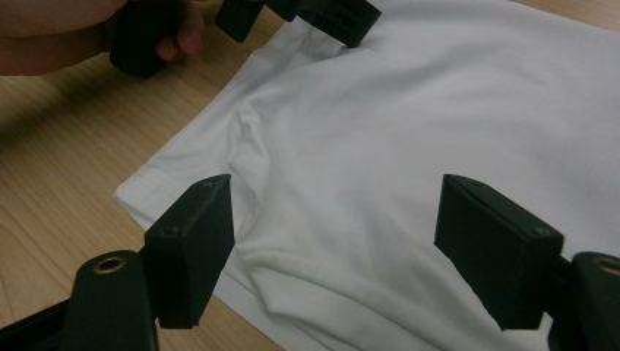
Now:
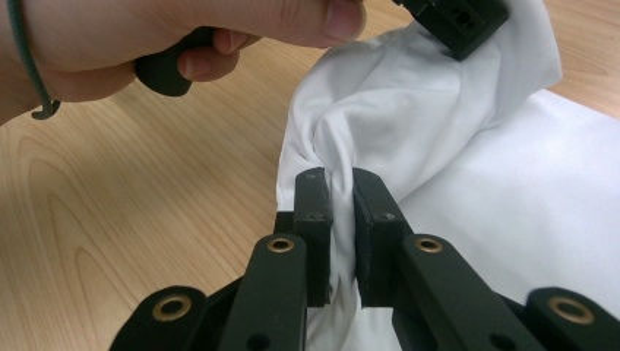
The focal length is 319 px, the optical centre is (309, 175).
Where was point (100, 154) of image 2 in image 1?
[19, 126]
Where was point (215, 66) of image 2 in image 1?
moved
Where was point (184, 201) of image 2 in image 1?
[115, 164]
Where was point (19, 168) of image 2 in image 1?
out of view
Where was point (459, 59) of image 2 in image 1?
moved
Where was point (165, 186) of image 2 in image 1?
[94, 152]
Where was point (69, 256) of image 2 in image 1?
out of view
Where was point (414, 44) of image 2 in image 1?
moved
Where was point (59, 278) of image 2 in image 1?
out of view
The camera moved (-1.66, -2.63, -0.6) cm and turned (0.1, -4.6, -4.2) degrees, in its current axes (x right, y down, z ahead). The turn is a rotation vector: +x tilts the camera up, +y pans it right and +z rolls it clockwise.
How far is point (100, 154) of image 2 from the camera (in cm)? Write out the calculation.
Match in image 1: (19, 126)
Lens distortion: small
Without the rotation = (19, 126) rotated by (-0.1, 4.6, 4.2) degrees = (67, 111)
Shift in y = 111 - 154 = -43 px
Pixels from centre = 111 - 175 = -64 px
Depth = (focal length * move down - pixels from centre * move ahead) / shift = (319 * (-2.63) - (-64) * (-0.6)) / (-43) = (-838.97 - 38.4) / (-43) = -877.37 / (-43) = 20.4 cm
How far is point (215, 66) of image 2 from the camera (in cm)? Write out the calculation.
Match in image 1: it moved, so can't triangulate
Depth by eye ≈ 13.4 cm
